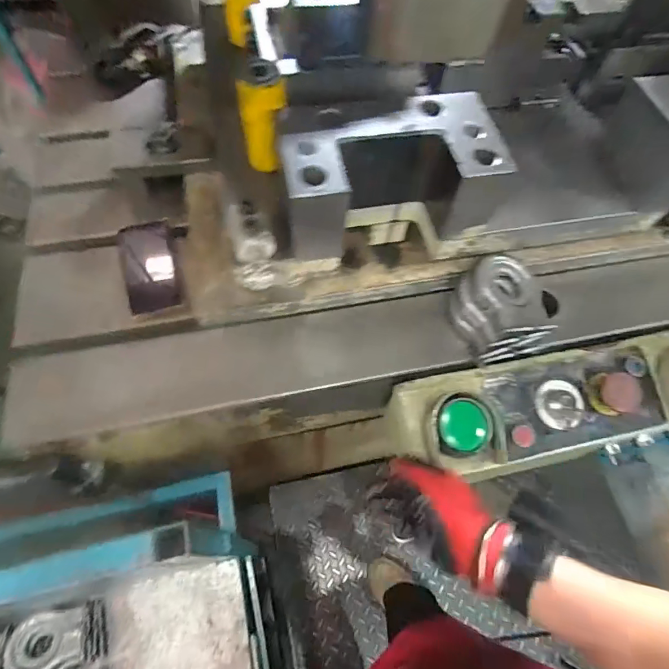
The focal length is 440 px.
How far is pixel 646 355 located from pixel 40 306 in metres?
0.86

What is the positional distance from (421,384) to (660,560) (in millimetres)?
1543

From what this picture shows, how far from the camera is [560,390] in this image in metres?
0.60

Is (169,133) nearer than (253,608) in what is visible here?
Yes

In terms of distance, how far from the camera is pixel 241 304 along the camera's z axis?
57.7 cm

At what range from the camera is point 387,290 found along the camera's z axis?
62.7 centimetres

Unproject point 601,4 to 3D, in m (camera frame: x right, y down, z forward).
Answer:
(0.374, -0.462, 0.606)

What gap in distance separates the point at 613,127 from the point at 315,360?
1.697 feet

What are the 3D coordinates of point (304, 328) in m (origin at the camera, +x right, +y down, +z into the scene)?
(-0.044, -0.010, 0.664)

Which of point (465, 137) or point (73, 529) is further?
point (73, 529)

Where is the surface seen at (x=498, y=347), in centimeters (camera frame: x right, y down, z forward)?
(21.4, 1.6, 57.1)

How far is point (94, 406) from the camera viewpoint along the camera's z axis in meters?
0.58

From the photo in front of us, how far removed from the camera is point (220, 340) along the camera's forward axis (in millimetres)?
612

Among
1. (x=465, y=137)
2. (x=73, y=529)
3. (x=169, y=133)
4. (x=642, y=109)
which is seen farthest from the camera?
(x=73, y=529)

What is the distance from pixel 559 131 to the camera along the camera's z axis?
0.60m

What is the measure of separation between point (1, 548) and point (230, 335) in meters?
0.73

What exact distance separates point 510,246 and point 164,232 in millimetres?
504

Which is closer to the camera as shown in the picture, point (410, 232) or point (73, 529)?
point (410, 232)

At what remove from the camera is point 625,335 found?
643mm

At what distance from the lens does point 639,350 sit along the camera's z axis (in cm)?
63.6

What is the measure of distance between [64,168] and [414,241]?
60.2 centimetres

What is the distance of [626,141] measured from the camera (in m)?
0.56

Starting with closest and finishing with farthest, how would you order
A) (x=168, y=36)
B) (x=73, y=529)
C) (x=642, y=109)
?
(x=642, y=109), (x=168, y=36), (x=73, y=529)
